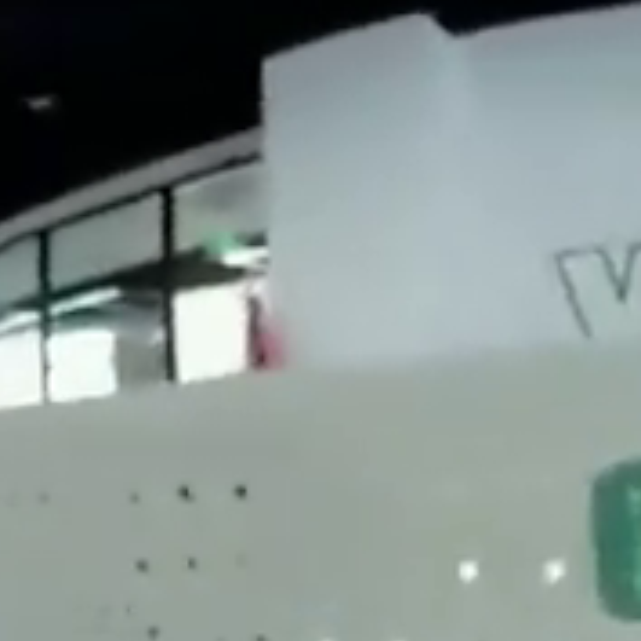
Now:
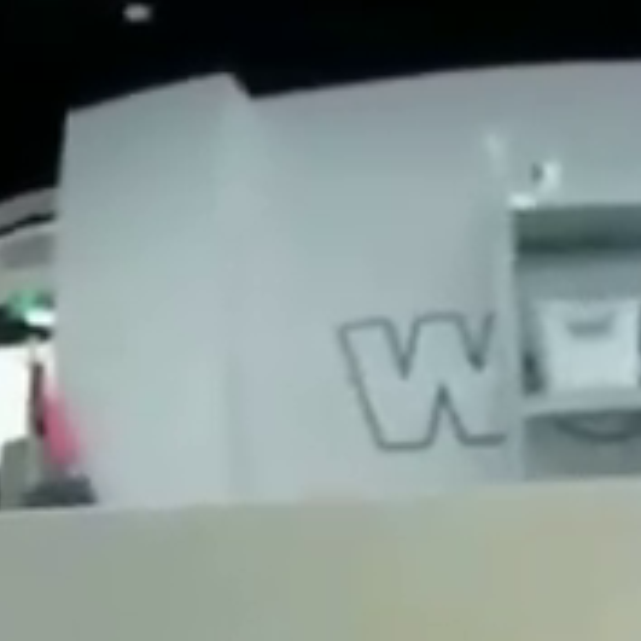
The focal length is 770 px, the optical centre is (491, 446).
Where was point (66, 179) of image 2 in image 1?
[270, 120]
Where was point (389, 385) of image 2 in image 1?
[607, 311]
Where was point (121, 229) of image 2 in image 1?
[332, 167]
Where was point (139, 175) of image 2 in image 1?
[344, 114]
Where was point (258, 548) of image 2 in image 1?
out of view
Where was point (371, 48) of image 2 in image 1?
out of view
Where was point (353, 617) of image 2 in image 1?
out of view
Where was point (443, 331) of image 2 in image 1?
out of view
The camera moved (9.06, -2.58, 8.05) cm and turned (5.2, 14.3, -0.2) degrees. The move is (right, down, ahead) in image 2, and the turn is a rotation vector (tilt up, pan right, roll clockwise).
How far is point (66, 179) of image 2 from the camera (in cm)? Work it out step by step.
Match in image 1: (270, 120)
Lens distortion: too large to triangulate
Depth by eye ≈ 252.4 cm
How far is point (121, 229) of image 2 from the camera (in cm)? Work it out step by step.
Match in image 1: (332, 167)
Lens distortion: too large to triangulate
Depth by eye ≈ 251.0 cm
